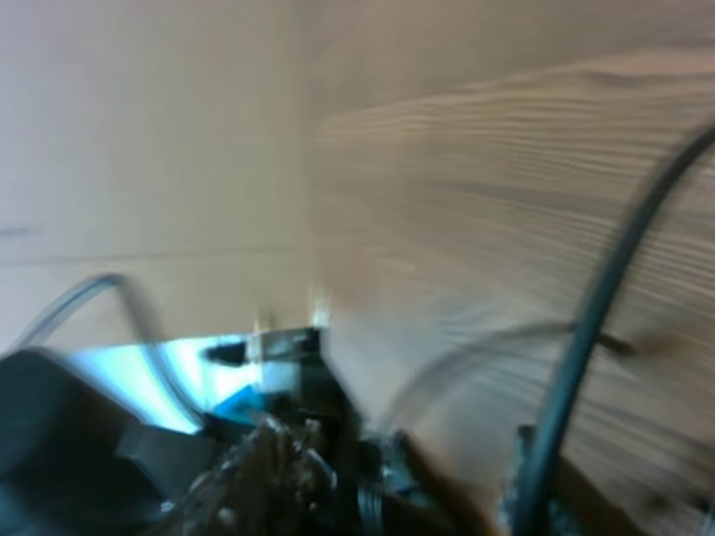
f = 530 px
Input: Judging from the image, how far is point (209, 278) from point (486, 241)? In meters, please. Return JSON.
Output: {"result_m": 0.635}
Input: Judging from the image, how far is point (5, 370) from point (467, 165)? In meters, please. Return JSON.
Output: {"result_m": 0.311}
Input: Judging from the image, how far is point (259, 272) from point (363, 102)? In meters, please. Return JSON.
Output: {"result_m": 0.409}
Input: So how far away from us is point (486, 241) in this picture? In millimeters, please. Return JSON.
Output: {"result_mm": 384}
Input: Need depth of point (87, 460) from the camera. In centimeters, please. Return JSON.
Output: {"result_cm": 21.2}
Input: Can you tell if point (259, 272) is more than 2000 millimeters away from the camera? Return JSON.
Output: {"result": false}
